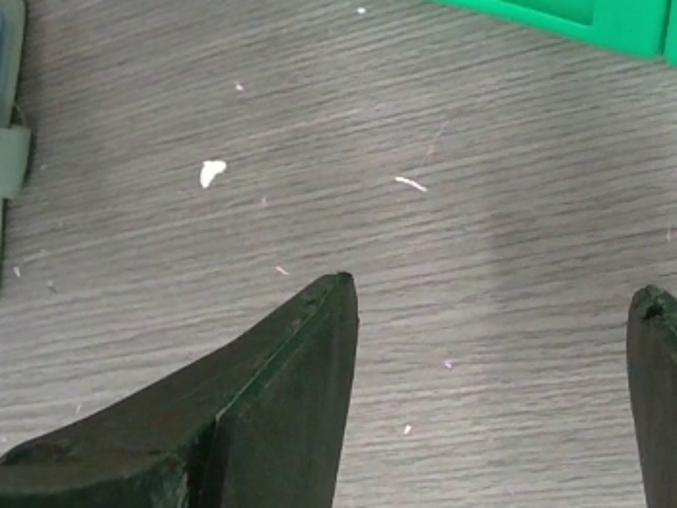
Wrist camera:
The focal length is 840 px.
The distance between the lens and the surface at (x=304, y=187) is 0.252 metres.
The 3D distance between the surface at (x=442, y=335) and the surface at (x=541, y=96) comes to 0.072 metres.
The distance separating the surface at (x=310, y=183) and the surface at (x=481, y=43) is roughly 0.065 metres.
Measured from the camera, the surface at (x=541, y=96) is 0.216 metres away.
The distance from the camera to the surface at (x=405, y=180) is 0.237 metres.
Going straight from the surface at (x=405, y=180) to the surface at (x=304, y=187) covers 0.032 metres.
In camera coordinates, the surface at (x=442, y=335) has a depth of 0.238 metres.
